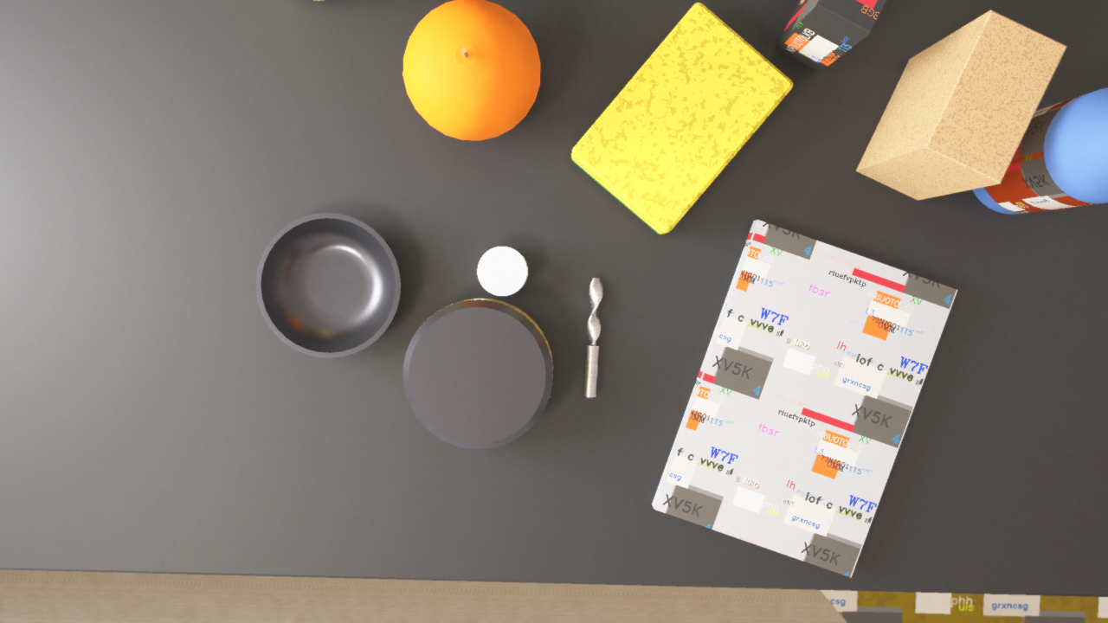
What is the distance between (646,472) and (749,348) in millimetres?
97

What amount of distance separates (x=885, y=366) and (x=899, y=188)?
0.343 ft

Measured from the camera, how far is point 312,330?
521mm

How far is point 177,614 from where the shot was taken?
108.9cm

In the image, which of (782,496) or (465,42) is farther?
(782,496)

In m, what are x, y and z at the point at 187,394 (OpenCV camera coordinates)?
(-0.220, 0.050, 0.531)

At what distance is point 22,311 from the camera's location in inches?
20.84

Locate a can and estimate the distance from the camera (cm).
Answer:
[478,373], 49.5 cm

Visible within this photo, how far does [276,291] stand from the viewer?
0.52m

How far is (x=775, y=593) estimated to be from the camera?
3.982 feet

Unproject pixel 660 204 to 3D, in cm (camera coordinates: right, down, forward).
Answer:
(6.0, -6.0, 49.7)

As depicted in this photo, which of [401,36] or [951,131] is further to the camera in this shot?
[401,36]

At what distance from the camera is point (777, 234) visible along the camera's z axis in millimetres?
515

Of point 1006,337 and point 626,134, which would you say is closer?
point 626,134

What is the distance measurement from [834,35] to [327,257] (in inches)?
12.13

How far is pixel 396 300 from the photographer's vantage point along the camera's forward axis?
507 millimetres

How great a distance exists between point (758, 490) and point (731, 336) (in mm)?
93

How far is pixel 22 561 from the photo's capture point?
53.6 centimetres
